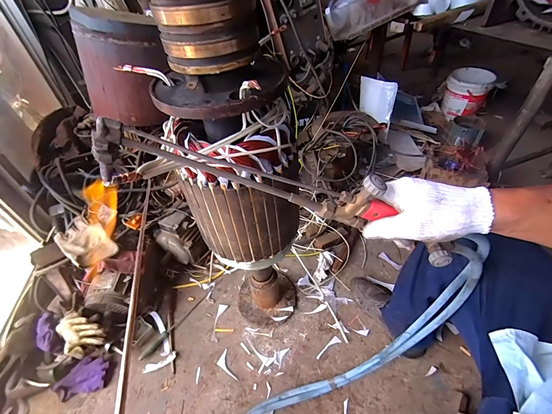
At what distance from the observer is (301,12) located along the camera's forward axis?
3.641ft

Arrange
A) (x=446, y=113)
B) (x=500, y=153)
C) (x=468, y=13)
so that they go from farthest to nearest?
(x=446, y=113) > (x=500, y=153) > (x=468, y=13)

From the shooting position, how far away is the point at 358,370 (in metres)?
0.711

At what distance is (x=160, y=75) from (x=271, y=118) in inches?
7.39

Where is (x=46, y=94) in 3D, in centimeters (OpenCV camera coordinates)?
(-114.9, -56.3, 136.9)

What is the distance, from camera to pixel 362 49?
223.6cm

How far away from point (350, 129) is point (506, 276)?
0.930 metres

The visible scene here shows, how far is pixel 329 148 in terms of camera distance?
1185mm

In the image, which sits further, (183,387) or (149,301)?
(149,301)

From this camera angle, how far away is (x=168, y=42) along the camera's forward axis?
0.358 metres

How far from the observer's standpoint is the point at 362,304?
895mm

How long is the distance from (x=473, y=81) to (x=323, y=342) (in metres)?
1.523

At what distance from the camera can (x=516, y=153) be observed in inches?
56.25

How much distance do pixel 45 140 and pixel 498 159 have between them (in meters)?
1.723

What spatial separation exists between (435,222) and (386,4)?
1095 millimetres

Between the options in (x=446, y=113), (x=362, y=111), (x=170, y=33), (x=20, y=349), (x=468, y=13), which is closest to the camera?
(x=170, y=33)

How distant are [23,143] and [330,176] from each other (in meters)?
1.258

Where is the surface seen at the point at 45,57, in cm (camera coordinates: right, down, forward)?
(-105.7, -68.6, 125.1)

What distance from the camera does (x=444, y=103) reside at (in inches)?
62.13

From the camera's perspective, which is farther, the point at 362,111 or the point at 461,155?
the point at 362,111

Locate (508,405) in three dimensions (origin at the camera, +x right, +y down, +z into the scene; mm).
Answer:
(296, 253, 347)

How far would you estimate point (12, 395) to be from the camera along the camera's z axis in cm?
74.5

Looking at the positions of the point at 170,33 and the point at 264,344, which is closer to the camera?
the point at 170,33
